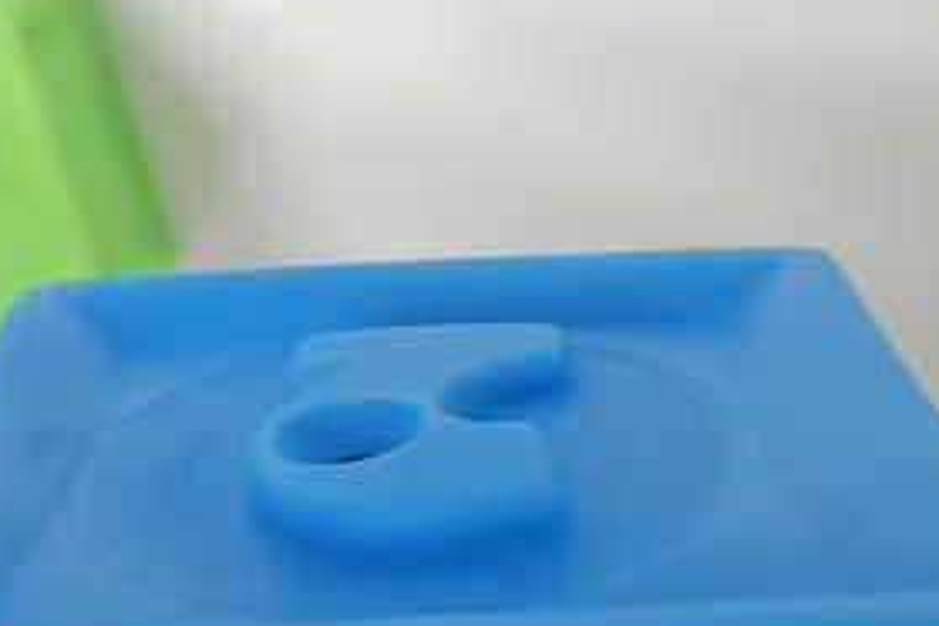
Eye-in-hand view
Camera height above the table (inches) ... 11.7
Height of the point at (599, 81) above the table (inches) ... 0.0
